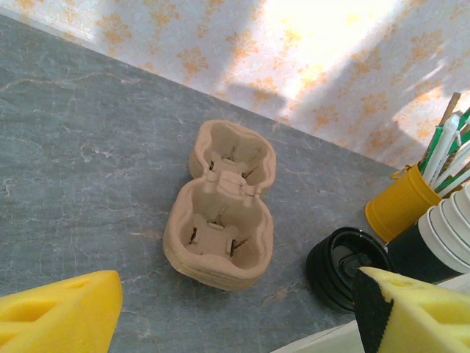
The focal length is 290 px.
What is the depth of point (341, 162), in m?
0.57
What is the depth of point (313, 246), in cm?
40.5
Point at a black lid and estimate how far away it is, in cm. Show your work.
Position in the image: (341, 265)
Opposite edges: (317, 295), (372, 237)
Apparent size = √((372 - 317)² + (295 - 237)²) = 80 px
True size ≈ 10.0 cm
Depth = focal length × true size / apparent size = 290 × 10.0 / 80 = 36.2 cm
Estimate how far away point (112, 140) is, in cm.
38.6
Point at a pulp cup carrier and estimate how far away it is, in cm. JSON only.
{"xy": [220, 220], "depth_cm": 33.0}
